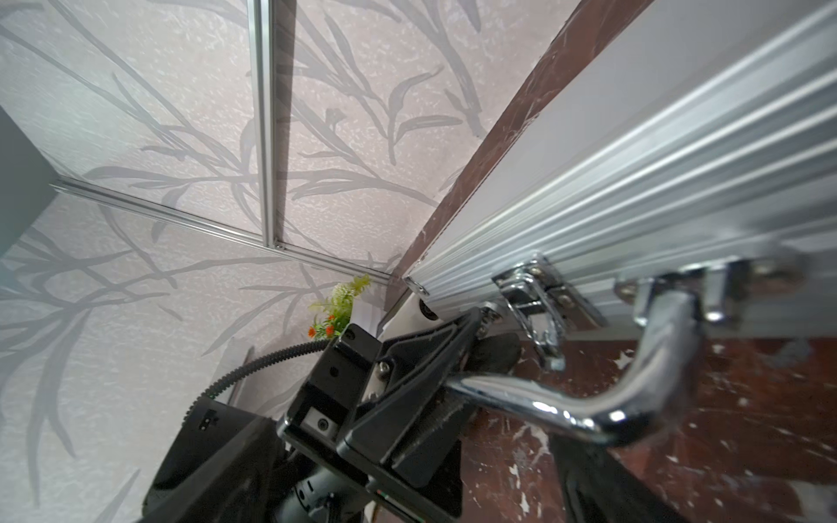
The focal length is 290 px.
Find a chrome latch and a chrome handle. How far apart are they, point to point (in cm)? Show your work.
Chrome latch: pixel (550, 309), depth ~ 11.1 cm
Chrome handle: pixel (643, 404), depth ~ 6.2 cm
Gap across the image ~ 1.2 cm
Depth gap = 11.1 - 6.2 = 4.9 cm
Distance = sqrt(gap across the image**2 + depth gap**2) = sqrt(1.2**2 + 4.9**2) = 5.0 cm
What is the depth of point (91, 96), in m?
0.59
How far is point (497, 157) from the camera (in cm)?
46.0
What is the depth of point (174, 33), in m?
0.48
